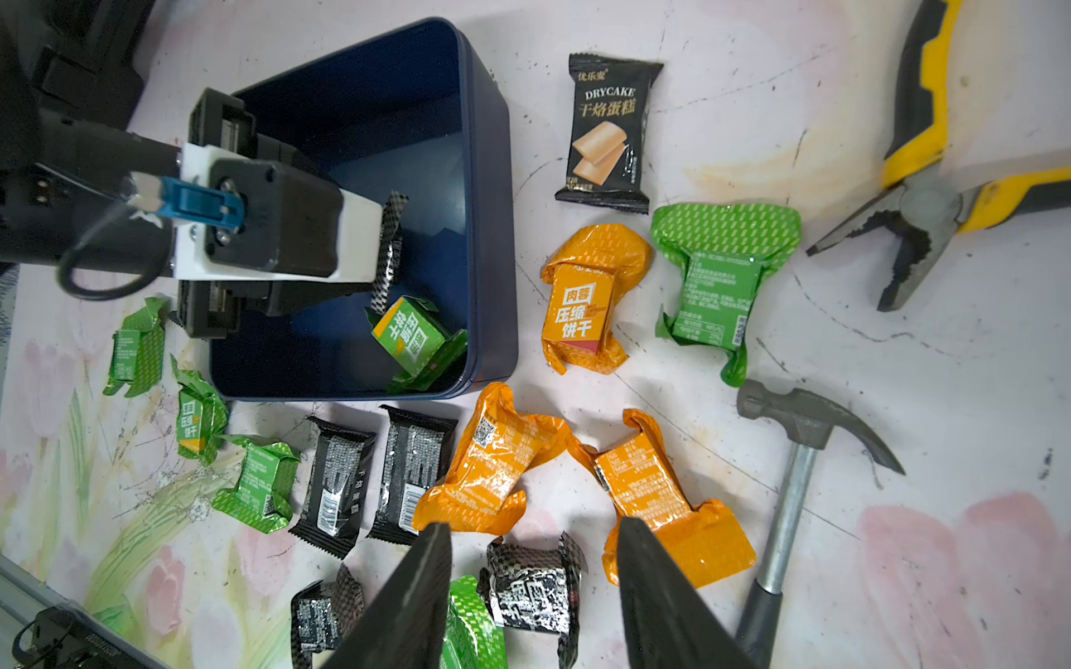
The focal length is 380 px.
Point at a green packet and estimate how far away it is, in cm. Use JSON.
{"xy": [258, 500], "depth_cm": 27.0}
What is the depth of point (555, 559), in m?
0.208
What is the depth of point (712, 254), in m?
0.185
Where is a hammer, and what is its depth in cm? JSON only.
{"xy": [809, 414], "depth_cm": 17.0}
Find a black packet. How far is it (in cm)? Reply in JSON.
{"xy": [604, 168], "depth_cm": 20.7}
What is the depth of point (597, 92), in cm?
21.1
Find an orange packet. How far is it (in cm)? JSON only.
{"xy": [507, 442], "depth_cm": 20.2}
